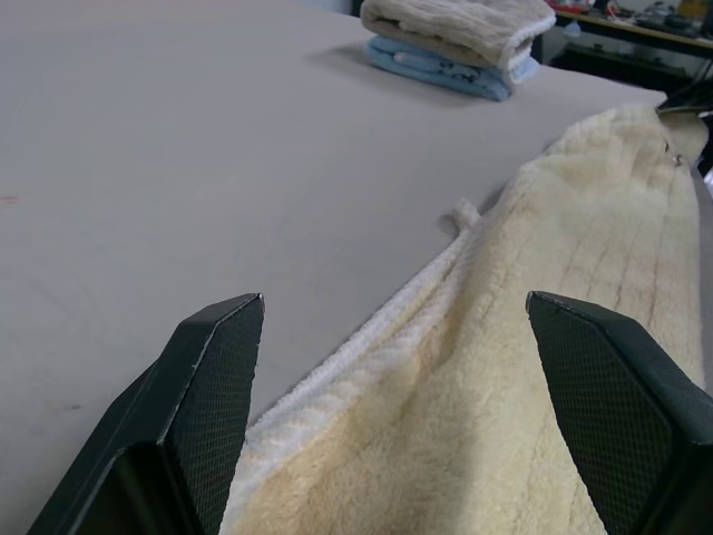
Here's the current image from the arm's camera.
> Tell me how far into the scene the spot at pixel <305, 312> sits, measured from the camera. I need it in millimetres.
172 mm
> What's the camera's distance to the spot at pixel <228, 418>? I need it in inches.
3.1 in
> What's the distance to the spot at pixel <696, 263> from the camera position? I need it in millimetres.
241 mm
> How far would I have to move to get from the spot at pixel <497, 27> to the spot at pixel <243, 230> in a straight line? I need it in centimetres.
34.4 cm
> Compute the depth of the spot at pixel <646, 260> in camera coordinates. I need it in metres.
0.234 m
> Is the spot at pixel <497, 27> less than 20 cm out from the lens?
nope
